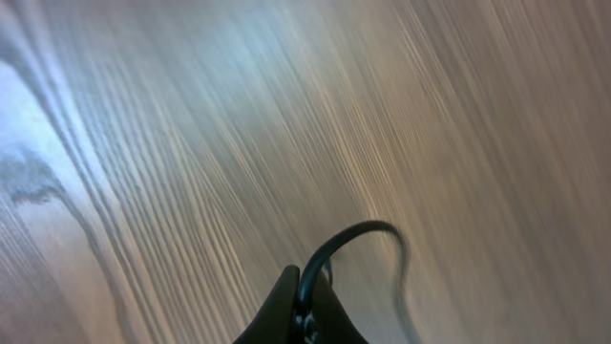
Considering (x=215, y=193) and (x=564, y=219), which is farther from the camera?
(x=564, y=219)

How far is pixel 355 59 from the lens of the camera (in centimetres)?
28.3

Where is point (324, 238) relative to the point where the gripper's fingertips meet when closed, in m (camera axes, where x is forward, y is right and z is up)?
(0.194, 0.017, -0.027)

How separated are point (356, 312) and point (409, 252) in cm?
7.7

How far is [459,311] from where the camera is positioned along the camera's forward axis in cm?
30.8

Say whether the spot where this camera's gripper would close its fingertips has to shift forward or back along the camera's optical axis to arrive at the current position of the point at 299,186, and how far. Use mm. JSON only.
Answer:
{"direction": "forward", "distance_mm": 189}

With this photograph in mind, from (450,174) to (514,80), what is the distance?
112mm

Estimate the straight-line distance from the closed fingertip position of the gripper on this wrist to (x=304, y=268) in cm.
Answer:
20.2

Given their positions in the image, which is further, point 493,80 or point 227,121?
point 493,80

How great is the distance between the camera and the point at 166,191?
273 millimetres

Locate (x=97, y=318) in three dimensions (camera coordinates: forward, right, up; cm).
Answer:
(27.4, -18.7, -13.0)

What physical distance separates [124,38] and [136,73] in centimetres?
3.0

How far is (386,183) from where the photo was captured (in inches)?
11.52

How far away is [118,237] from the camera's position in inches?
10.67

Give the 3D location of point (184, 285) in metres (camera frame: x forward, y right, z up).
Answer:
(0.279, -0.110, -0.102)

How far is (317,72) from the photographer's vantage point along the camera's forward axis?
280 mm

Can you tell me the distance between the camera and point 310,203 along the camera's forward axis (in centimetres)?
28.6

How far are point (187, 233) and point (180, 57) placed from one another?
0.15m

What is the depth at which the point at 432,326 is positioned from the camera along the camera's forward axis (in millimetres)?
306

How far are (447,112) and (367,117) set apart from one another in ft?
0.26

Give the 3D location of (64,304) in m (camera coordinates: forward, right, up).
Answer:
(0.270, -0.214, -0.116)

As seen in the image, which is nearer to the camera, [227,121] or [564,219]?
[227,121]

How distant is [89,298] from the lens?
0.27 meters

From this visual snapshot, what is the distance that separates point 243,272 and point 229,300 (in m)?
0.03

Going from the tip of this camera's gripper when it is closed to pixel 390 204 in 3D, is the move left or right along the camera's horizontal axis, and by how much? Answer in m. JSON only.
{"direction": "right", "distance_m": 0.081}
